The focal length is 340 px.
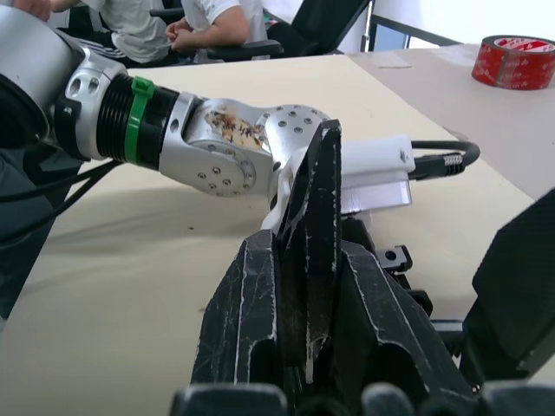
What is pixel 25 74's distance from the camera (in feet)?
0.626

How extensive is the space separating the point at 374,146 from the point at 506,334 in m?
0.074

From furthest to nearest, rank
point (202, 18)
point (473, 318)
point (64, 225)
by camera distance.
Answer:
1. point (202, 18)
2. point (64, 225)
3. point (473, 318)

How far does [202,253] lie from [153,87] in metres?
0.117

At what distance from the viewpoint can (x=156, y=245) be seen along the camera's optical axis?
0.256 m

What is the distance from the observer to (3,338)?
19.7 centimetres

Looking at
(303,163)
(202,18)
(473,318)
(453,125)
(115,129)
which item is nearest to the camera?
(303,163)

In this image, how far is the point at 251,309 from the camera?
6.1 centimetres

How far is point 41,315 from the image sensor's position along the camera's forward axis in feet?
0.686

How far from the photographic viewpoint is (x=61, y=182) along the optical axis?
0.265 metres

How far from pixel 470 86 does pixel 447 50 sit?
20.3 centimetres

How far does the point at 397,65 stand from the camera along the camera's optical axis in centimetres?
59.4

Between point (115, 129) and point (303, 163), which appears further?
point (115, 129)

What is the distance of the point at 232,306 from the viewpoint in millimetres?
63

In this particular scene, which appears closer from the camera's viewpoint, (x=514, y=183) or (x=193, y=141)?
(x=193, y=141)

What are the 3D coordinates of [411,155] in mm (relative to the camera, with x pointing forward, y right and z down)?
(132, 50, -19)

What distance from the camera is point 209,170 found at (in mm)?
224

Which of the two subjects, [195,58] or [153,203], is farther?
[195,58]

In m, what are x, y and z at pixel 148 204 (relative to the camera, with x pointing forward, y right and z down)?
(0.294, -0.114, 0.000)

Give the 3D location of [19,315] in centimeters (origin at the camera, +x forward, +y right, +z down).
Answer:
(21.0, -16.4, 7.0)

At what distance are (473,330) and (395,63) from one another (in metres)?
0.582

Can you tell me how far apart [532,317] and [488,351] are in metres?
0.024

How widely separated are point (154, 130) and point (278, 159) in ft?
0.263
